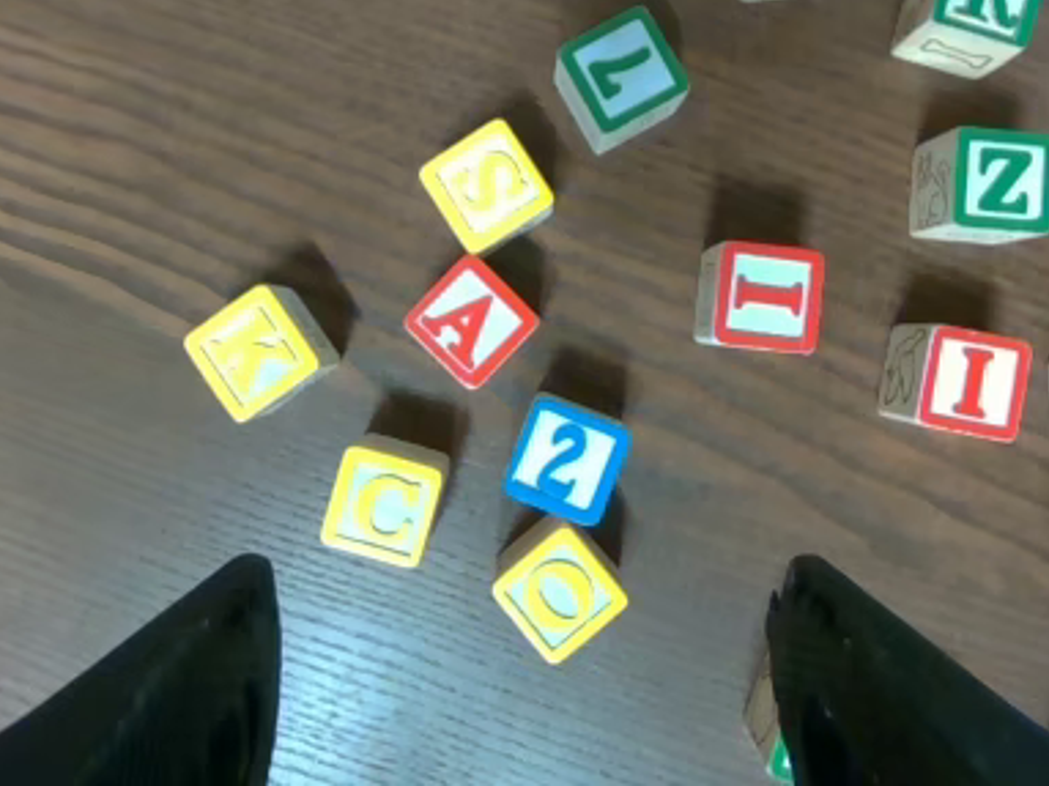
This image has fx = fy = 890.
Would you mind estimating how wide the yellow cube @ x=486, y=184 is? Answer: about 3.0 centimetres
How far off is the yellow cube @ x=486, y=184 from whoever took this picture? Answer: about 26.0 centimetres
